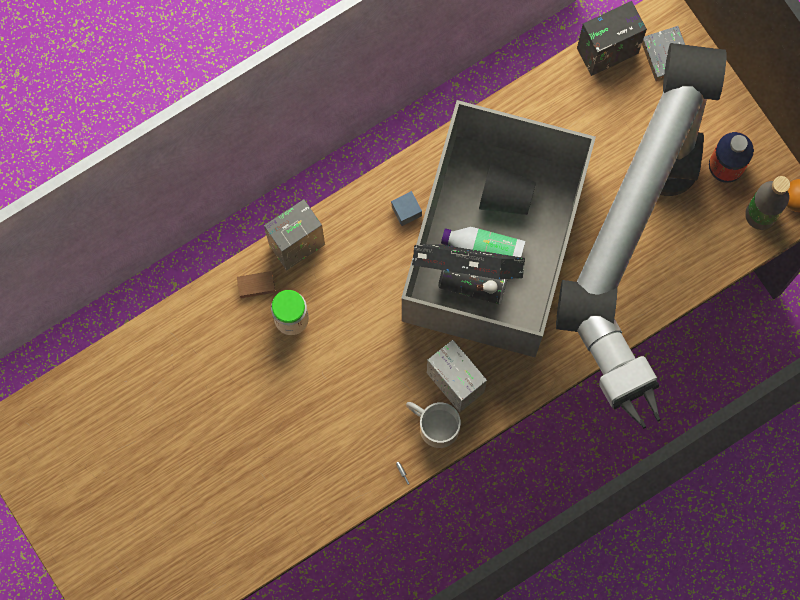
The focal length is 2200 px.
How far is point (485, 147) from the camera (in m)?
4.184
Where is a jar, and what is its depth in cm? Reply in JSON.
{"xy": [289, 312], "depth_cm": 399.7}
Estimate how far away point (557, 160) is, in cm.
416.1
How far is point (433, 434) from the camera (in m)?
4.075
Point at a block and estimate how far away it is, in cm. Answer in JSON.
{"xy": [406, 208], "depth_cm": 412.0}
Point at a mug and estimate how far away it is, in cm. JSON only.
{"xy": [437, 423], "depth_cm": 407.9}
